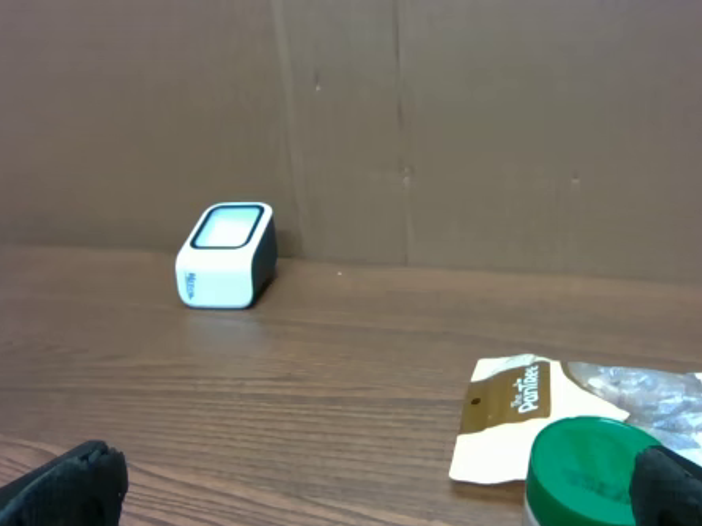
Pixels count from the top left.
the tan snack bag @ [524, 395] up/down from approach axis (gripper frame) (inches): down: 6
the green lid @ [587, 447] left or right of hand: right
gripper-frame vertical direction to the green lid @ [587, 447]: down
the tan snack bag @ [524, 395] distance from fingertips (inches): 11
